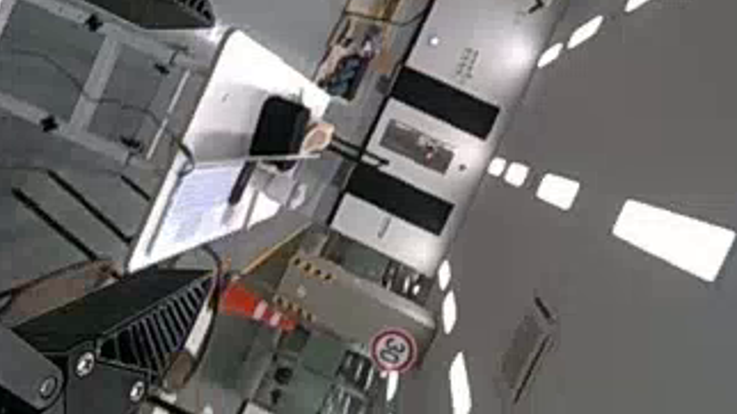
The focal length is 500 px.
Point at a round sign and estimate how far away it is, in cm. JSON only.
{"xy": [394, 348], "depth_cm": 475.6}
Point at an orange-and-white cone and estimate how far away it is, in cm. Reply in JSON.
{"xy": [257, 307], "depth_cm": 460.7}
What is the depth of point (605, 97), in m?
5.154
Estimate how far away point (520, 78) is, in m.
9.950
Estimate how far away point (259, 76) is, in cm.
134.8
